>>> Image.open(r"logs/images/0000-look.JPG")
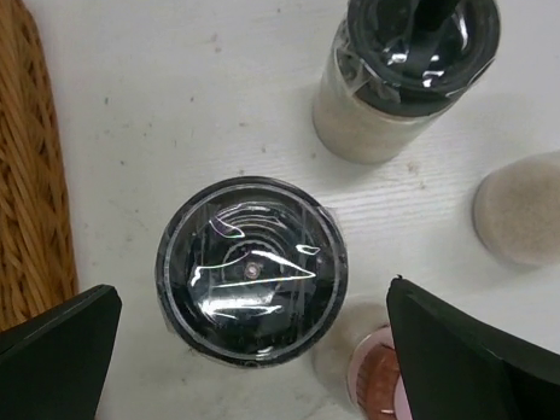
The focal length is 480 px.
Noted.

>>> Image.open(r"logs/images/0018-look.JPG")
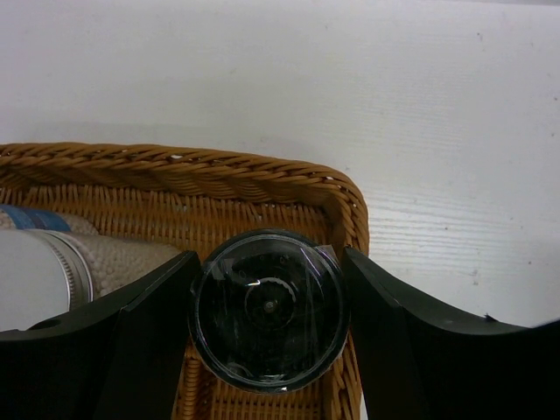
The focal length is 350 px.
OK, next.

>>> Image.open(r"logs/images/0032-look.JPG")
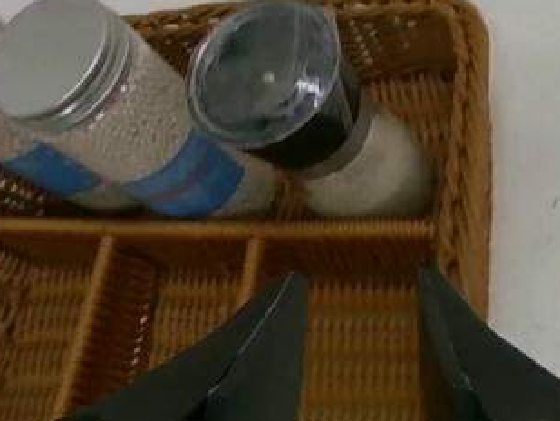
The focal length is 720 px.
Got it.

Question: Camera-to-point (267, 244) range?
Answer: About 33.7 centimetres.

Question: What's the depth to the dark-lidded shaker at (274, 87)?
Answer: About 25.4 centimetres.

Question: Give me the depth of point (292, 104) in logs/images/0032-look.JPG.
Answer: About 25.0 centimetres.

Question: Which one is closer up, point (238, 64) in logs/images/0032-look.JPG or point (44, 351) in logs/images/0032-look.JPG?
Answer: Point (238, 64) in logs/images/0032-look.JPG.

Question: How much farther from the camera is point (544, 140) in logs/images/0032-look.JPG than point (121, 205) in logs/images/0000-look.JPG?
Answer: 6.8 centimetres.

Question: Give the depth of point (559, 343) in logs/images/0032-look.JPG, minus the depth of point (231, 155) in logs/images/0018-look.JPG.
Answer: 8.3 centimetres.

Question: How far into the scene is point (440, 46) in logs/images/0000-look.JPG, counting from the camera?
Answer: About 18.9 centimetres.

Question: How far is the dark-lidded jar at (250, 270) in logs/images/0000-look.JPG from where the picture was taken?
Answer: About 15.5 centimetres.

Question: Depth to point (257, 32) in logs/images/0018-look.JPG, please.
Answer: About 30.9 centimetres.

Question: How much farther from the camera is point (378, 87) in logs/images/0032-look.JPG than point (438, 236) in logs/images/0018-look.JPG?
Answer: 11.7 centimetres.

